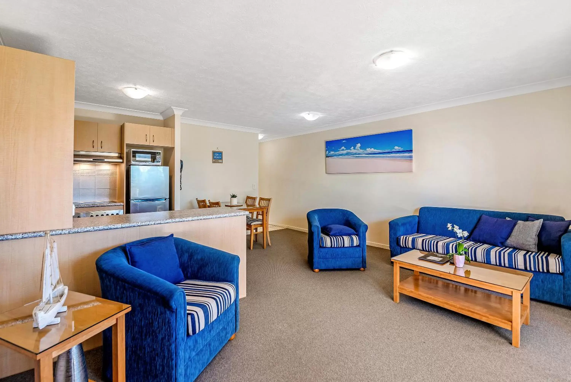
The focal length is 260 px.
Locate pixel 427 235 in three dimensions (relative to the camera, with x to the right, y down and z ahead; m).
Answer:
(2.16, 0.67, 4.00)

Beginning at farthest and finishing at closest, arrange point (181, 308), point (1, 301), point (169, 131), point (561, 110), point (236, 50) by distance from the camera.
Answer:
point (169, 131)
point (561, 110)
point (236, 50)
point (1, 301)
point (181, 308)

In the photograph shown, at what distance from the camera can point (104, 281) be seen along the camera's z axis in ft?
5.47

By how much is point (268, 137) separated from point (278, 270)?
14.9 feet

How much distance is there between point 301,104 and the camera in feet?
14.0

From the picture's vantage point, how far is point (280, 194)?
739 centimetres

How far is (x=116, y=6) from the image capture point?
186 centimetres

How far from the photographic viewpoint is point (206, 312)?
5.41ft

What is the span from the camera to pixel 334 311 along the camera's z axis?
2.66 m

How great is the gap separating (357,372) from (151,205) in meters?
3.90

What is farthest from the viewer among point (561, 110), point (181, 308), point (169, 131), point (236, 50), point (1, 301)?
point (169, 131)

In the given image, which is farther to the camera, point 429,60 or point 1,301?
point 429,60

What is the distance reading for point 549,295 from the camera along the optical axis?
9.09ft

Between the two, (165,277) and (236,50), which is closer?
(165,277)

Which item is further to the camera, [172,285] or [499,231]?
[499,231]

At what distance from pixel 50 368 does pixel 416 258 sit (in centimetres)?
304

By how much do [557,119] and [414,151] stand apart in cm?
177

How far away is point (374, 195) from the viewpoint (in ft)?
17.1

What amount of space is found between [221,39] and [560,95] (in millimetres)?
4130

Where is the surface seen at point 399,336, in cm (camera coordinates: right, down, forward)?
(96, 123, 223)

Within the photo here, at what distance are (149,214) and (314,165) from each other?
171 inches

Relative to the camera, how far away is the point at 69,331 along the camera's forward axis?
1170 mm

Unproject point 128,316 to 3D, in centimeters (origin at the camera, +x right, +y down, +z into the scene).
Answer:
(-96, 77, 161)
